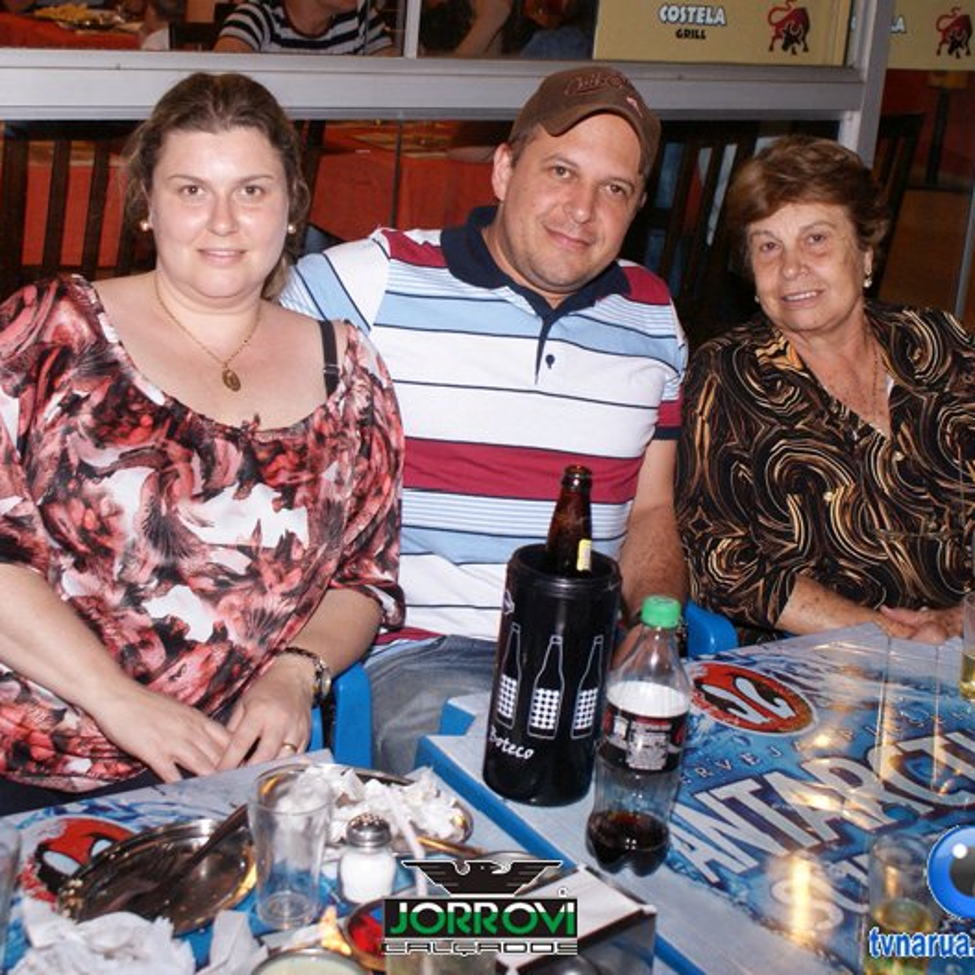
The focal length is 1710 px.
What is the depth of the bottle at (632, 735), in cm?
134.8
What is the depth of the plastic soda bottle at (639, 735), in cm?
134.8
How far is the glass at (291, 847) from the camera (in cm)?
130.0
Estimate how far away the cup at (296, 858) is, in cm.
130.0
